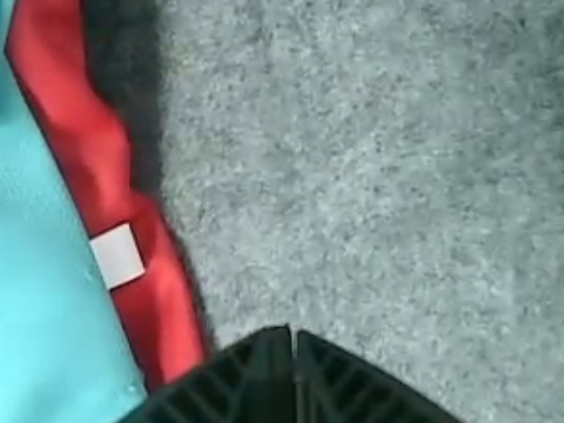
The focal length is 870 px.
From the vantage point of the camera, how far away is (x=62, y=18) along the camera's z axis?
0.621 feet

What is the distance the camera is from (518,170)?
19.9cm

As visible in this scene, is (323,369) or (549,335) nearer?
(323,369)

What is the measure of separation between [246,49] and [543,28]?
71 mm

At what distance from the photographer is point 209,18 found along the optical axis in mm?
217

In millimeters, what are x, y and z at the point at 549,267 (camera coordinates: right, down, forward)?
(62, 13, 198)

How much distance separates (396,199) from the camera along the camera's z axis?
0.681ft

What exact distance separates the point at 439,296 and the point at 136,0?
0.106 m

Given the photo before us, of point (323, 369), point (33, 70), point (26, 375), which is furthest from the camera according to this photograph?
point (26, 375)

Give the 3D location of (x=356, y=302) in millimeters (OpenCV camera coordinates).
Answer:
(18, 22, 213)

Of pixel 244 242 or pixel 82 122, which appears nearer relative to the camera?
pixel 82 122

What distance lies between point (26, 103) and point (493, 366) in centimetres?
12.1

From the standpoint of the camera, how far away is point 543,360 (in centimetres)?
20.0

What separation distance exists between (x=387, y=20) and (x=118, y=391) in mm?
109

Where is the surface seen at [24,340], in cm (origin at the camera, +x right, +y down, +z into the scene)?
(-5.8, 2.9, 20.3)

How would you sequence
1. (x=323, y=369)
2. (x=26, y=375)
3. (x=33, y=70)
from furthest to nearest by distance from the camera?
1. (x=26, y=375)
2. (x=33, y=70)
3. (x=323, y=369)

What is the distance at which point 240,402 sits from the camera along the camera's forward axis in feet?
0.381

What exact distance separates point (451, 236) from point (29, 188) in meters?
0.096

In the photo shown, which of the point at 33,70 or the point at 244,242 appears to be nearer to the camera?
the point at 33,70

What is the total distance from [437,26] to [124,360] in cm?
10.9

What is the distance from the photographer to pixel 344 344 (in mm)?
215

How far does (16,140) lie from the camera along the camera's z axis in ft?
0.623

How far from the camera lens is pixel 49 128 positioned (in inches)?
7.67
